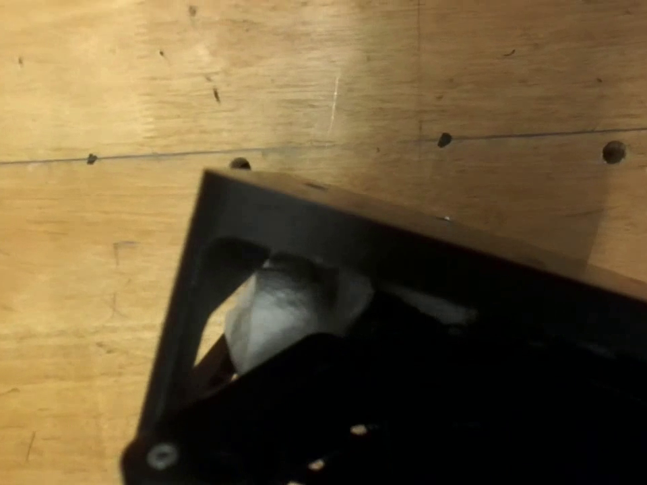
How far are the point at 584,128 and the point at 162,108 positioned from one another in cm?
18.2

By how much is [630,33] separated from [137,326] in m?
0.250

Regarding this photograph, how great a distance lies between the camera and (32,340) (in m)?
0.239

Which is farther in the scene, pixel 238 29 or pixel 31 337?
pixel 31 337

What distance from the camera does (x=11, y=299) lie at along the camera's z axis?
0.237 metres

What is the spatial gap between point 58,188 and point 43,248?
3.0 centimetres

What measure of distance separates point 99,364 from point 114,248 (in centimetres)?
5.8

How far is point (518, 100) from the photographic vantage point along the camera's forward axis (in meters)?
0.211

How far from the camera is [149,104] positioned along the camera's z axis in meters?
0.221

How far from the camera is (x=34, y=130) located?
0.740 ft

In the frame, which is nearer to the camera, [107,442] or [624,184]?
[624,184]

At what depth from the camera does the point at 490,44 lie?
209mm

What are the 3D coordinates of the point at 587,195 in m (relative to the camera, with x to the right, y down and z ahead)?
(0.112, -0.020, 0.215)

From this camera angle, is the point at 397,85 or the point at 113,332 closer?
the point at 397,85

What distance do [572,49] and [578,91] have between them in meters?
0.017

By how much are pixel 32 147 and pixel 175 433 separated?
19.2cm

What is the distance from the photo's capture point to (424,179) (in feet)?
0.714

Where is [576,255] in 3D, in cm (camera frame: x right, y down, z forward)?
(10.9, 0.6, 21.8)

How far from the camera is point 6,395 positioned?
9.58 inches

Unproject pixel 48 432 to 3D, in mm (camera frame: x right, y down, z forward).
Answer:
(-138, 96, 244)

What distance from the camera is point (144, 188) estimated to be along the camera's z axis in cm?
22.6
